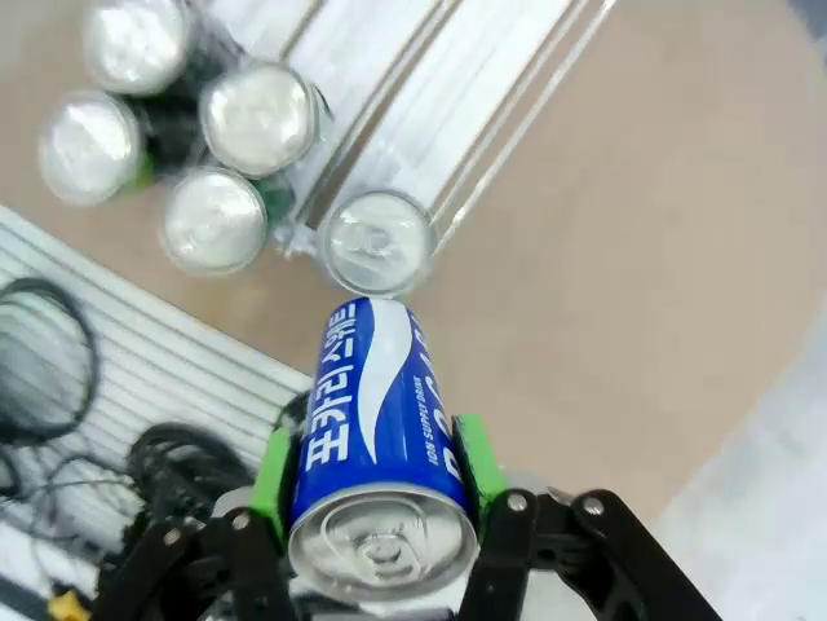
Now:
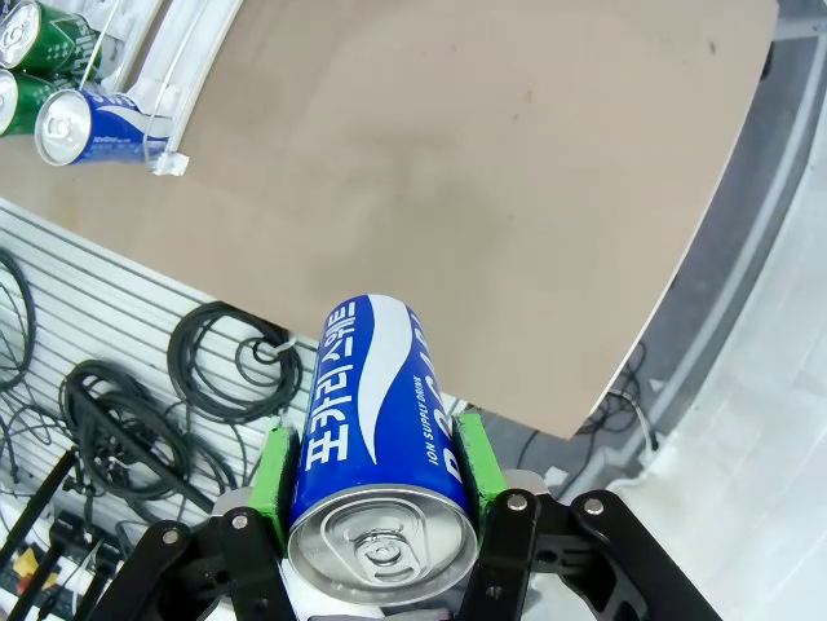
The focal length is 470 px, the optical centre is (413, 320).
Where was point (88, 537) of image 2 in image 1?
hidden
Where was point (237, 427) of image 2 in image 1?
hidden
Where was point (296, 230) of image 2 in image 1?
[494, 364]
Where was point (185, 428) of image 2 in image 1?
hidden
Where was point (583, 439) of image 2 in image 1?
hidden
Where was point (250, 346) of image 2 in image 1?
hidden
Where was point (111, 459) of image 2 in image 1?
[189, 518]
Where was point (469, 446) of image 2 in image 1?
on the gripper
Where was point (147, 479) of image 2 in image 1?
hidden
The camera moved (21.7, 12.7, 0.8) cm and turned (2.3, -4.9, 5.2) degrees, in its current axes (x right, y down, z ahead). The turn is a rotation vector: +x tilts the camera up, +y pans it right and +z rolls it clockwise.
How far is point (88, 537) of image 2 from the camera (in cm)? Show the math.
Match in image 1: hidden, so can't triangulate
Depth by eye: about 62.8 cm
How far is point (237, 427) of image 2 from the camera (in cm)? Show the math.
Match in image 1: hidden, so can't triangulate
Depth by eye: about 62.0 cm
